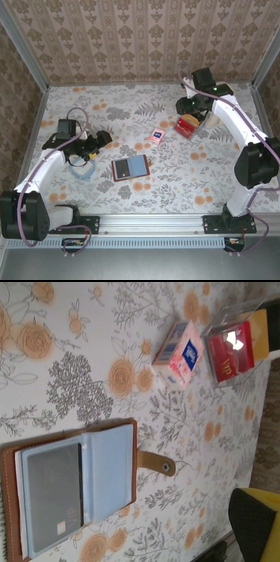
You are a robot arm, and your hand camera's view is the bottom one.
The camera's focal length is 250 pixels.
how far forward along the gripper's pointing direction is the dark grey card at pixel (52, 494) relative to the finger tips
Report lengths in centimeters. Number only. 8.9
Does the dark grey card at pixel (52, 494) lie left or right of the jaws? left
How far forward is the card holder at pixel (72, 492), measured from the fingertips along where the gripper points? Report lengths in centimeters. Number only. 10.1
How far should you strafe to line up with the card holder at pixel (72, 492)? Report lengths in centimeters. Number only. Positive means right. -3.3
